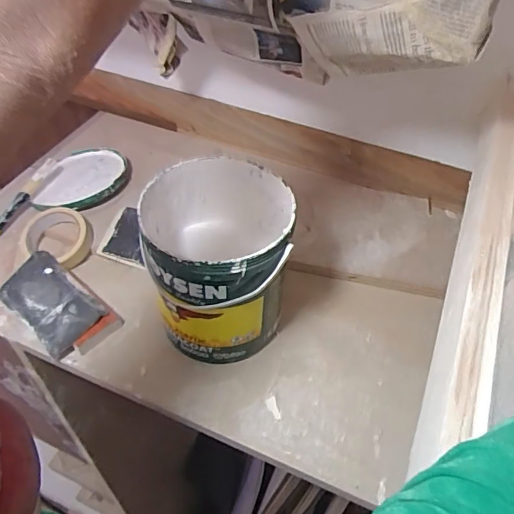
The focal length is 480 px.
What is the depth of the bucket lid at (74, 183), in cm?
81.0
